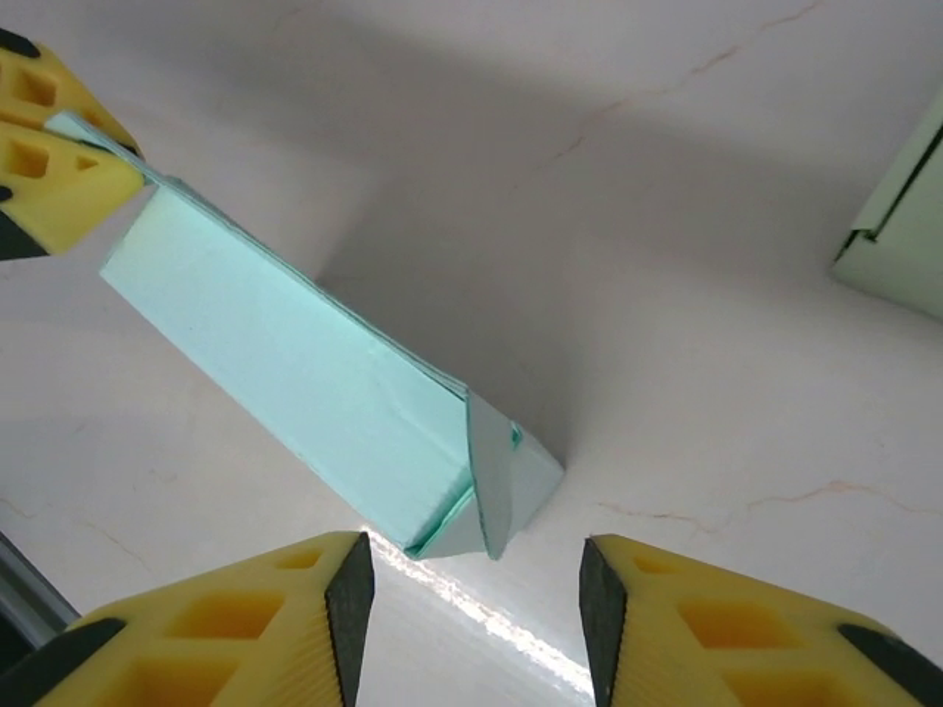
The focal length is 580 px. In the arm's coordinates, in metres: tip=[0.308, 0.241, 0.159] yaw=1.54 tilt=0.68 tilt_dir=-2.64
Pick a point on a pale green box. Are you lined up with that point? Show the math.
Pale green box: at (902, 221)
Going straight down, the gripper lands at: (616, 475)
Gap right in the image ≈ 0.088 m
Gap up in the image ≈ 0.079 m
Image right, in the arm's axes = (cos(yaw), sin(yaw)) = (cos(1.54), sin(1.54)) = (0.031, 1.000)
Image up, in the arm's axes = (-sin(yaw), cos(yaw)) = (-1.000, 0.031)
Move = gap right × image right + gap up × image up = 0.088 × (0.031, 1.000) + 0.079 × (-1.000, 0.031) = (-0.076, 0.090) m
New position = tip + move = (0.308, 0.241) + (-0.076, 0.090) = (0.232, 0.331) m
Distance to move = √((-0.076)² + 0.090²) = 0.118 m
Lined up (within 0.02 m)? 0.118 ≥ 0.02, so no
